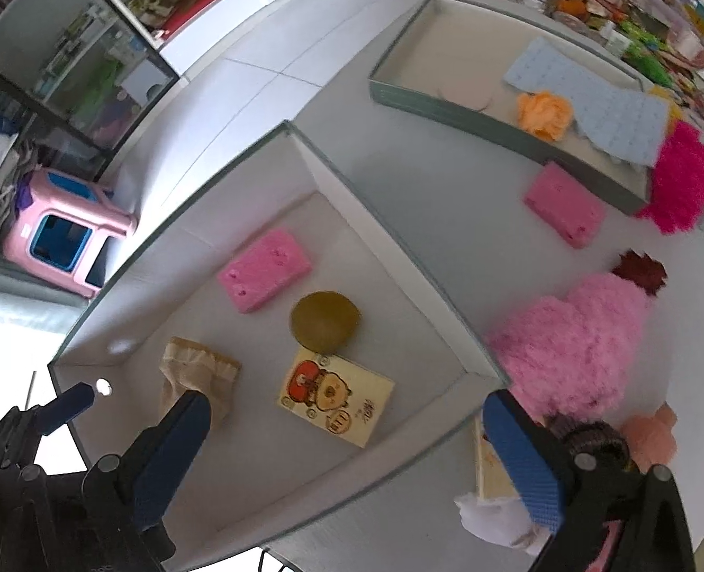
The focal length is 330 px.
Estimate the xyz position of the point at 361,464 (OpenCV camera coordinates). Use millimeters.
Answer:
(6, 111, 182)

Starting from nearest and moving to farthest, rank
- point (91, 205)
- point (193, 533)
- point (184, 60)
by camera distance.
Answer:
point (193, 533) < point (91, 205) < point (184, 60)

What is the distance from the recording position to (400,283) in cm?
23.5

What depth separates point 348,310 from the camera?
0.754ft

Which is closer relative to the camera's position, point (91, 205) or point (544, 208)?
point (544, 208)

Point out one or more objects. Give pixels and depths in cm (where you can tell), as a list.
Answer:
- fluffy pink plush [571,341]: 15.7 cm
- desk [439,214]: 25.1 cm
- orange puff [545,114]: 21.4 cm
- magenta pompom [685,185]
- grey-rimmed tray [460,111]: 23.5 cm
- dimpled blue cloth [593,108]: 22.7 cm

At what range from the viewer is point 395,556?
0.20 metres

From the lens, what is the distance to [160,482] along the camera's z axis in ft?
0.21

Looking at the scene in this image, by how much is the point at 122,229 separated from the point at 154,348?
2.975ft

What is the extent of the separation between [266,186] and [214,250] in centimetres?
6.7

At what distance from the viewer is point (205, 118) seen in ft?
3.25

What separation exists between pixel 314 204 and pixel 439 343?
150 millimetres

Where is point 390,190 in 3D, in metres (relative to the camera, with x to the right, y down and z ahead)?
(0.032, -0.079, 0.261)

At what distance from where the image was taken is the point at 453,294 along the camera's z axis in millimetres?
238

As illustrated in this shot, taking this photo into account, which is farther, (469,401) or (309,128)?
(309,128)

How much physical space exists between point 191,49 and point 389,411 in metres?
1.44

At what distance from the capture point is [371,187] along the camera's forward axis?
10.42 inches

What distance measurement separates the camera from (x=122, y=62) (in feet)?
2.50
